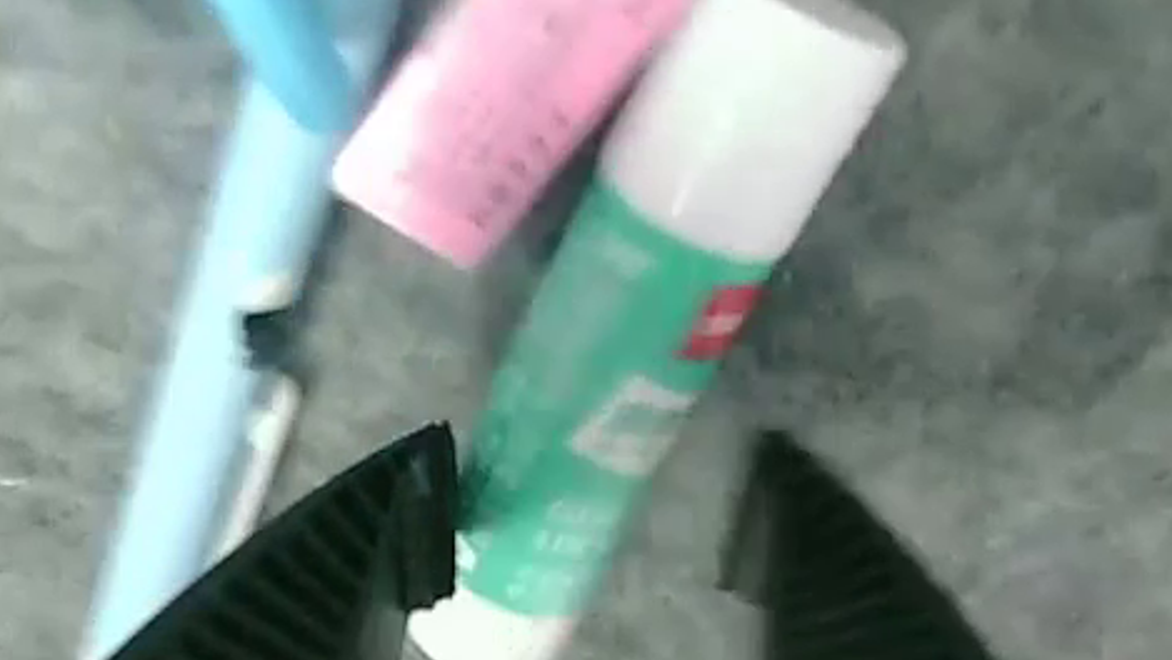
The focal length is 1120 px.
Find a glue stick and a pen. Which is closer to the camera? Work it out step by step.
Glue stick: at (695, 216), depth ≈ 11.6 cm
Pen: at (208, 366), depth ≈ 14.0 cm
Compare the depths: 11.6 < 14.0
Closer to the camera: glue stick
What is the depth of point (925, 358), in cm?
13.7
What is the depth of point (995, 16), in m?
0.118
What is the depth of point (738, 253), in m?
0.118
